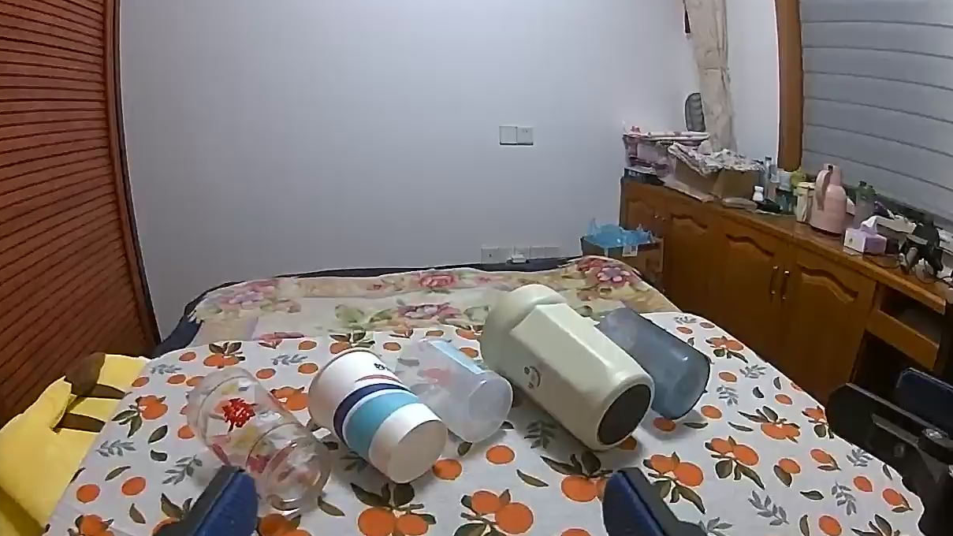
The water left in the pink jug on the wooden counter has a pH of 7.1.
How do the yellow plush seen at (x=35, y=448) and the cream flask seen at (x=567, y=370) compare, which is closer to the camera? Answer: the cream flask
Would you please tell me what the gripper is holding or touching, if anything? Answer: The gripper does not appear to be holding anything.
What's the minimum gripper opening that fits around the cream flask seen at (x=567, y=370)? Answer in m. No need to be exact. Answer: 0.07 m
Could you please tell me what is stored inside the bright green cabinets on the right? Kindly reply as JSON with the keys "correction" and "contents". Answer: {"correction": "The cabinets on the right are brown wood, not bright green.", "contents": "Not visible, as the cabinet doors are closed."}
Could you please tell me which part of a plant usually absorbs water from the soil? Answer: The roots
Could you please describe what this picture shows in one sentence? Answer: Several cups and bottles lie on their sides on a fruit-patterned cloth in a room with a plain pale wall, a slatted reddish-brown door and wooden cabinets.
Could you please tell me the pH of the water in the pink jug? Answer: The water in the pink jug has a pH of 7.1.
